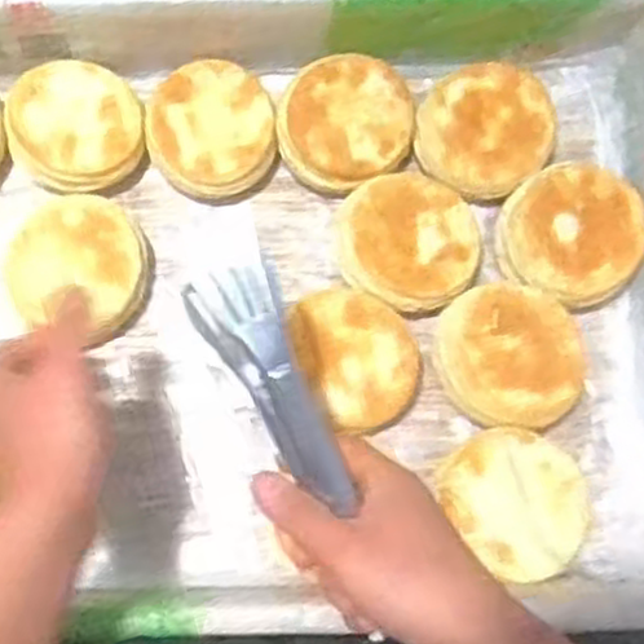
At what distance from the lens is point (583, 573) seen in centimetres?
67.3

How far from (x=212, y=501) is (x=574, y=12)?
1.379 ft

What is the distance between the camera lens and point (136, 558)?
0.67m

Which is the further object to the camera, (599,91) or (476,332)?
(599,91)

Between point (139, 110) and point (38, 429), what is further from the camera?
point (139, 110)

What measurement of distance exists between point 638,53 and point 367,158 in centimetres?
20.2

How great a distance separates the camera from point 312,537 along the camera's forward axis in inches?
20.15

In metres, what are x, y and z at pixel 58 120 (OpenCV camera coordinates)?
(-0.187, -0.143, 0.666)

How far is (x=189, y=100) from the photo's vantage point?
68.7cm

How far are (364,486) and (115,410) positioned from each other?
228 mm

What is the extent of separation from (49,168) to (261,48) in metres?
0.17

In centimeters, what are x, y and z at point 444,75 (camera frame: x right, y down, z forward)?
(9.3, -18.8, 74.6)

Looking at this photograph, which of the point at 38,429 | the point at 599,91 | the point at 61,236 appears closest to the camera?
the point at 38,429

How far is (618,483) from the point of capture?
709 millimetres

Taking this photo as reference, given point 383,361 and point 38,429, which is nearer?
point 38,429

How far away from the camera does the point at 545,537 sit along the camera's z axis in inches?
26.16

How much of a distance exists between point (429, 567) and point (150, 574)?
25.4cm

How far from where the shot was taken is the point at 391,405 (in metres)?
0.68

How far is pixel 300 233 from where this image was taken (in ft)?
2.35

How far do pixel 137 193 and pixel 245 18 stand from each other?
0.523 feet

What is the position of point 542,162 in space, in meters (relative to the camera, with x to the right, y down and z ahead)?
(0.157, -0.116, 0.715)

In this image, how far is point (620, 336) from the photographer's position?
28.57 inches

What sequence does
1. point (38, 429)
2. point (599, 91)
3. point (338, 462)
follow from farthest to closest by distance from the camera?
point (599, 91) > point (338, 462) > point (38, 429)
